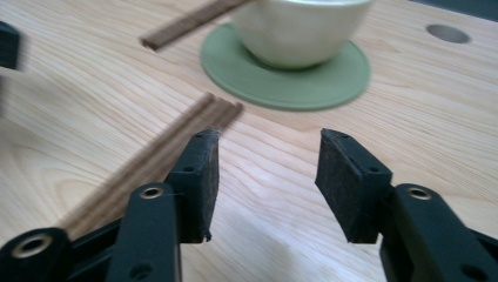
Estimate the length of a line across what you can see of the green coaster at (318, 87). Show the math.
True span ~ 14.8 cm
Opposite edges: (201, 58), (367, 84)
Span in pixels = sqrt((367 - 201)**2 + (84 - 58)**2) = 168 px
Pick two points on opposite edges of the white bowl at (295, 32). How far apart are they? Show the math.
True span ~ 8.8 cm
Opposite edges: (239, 34), (352, 34)
Span in pixels = 352 - 239 = 113 px
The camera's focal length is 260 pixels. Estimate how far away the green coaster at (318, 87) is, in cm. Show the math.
Depth = focal length * true span / span in pixels = 260 * 14.8 / 168 = 22.9 cm
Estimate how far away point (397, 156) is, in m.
0.17
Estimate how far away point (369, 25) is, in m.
0.31
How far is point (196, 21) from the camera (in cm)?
12.5
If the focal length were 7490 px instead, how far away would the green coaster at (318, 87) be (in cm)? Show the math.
Depth = focal length * true span / span in pixels = 7490 * 14.8 / 168 = 659.8 cm
